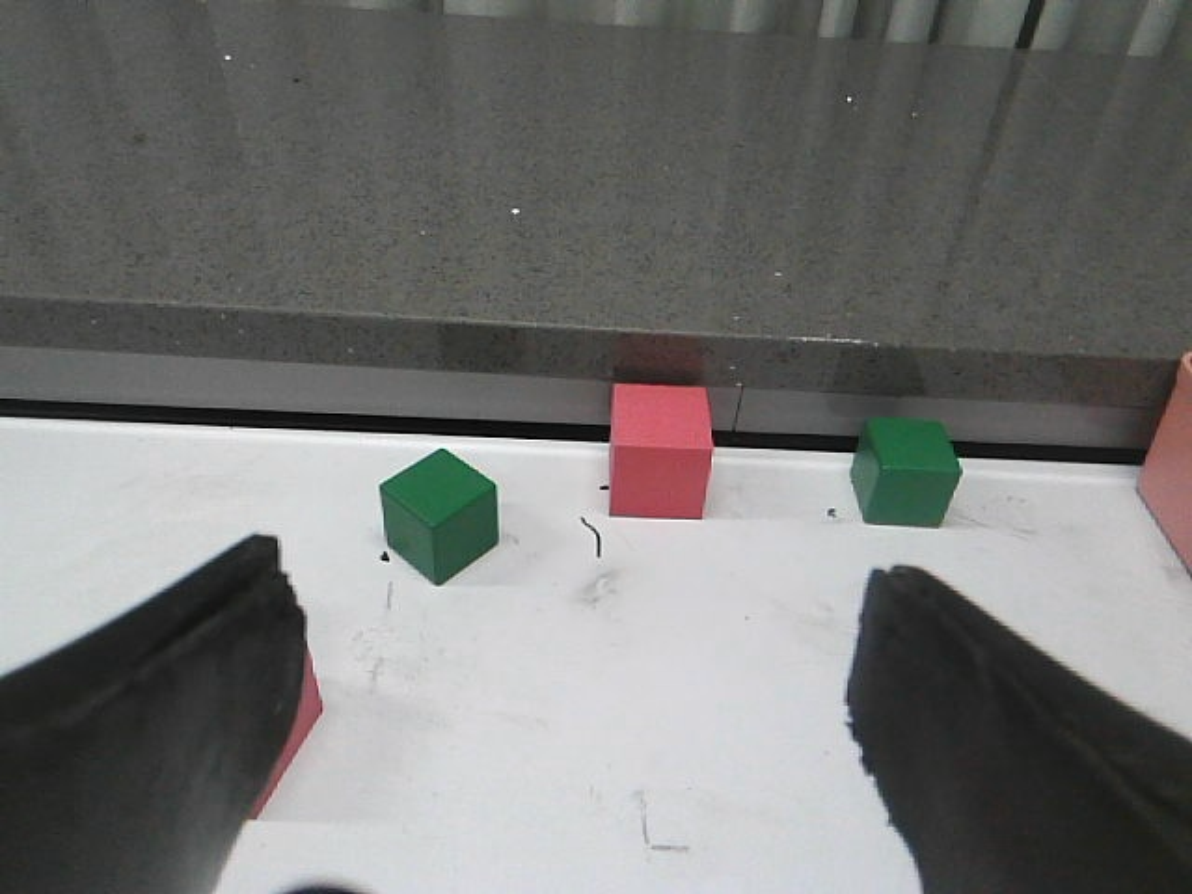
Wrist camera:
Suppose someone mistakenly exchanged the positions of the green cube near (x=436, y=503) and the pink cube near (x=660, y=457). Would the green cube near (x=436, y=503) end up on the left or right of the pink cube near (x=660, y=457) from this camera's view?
Right

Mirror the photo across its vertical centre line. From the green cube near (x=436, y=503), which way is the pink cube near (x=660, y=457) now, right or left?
Left

